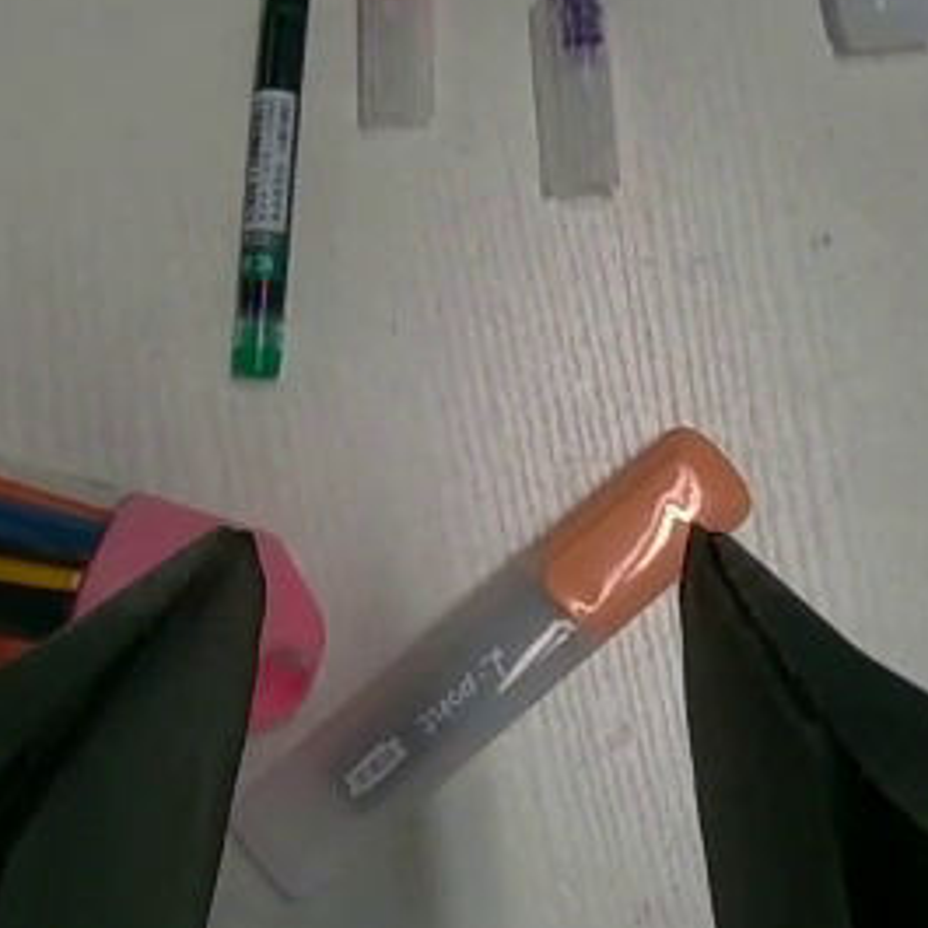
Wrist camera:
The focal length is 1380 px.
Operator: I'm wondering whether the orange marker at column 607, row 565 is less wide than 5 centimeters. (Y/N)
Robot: Y
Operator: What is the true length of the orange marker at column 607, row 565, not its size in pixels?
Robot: About 11.7 centimeters
